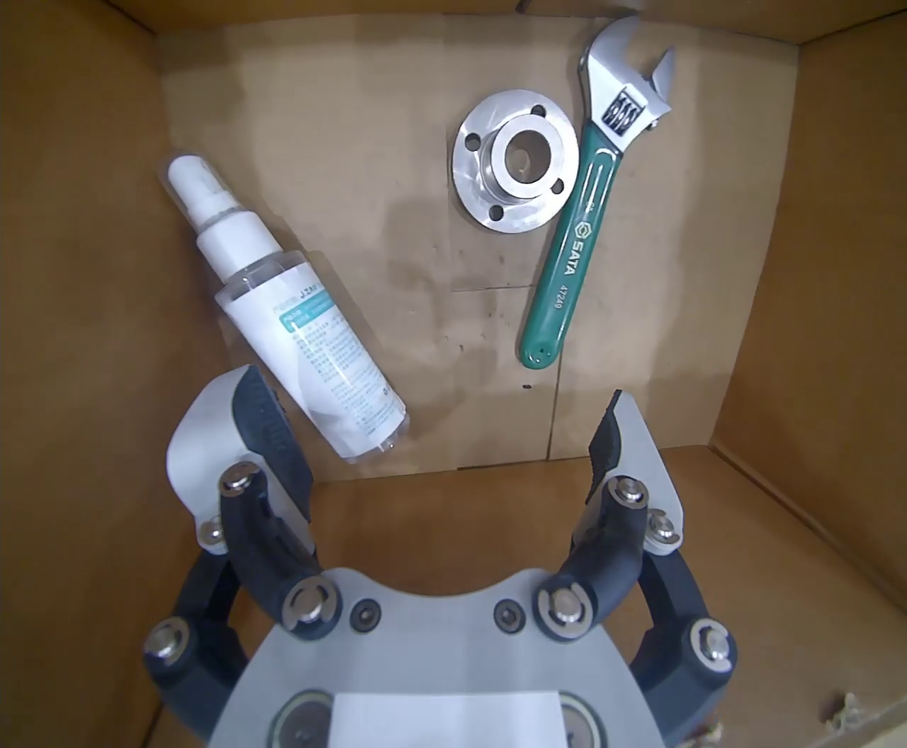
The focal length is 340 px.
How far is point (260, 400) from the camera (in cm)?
10.8
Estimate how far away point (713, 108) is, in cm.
14.3
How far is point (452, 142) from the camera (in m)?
0.143
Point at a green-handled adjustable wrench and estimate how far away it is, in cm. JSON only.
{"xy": [625, 105], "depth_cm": 13.5}
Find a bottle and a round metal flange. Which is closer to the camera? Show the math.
Bottle: pixel (272, 295), depth: about 11.8 cm
Round metal flange: pixel (514, 159), depth: about 14.3 cm
Compare the depths: 11.8 < 14.3
Closer to the camera: bottle
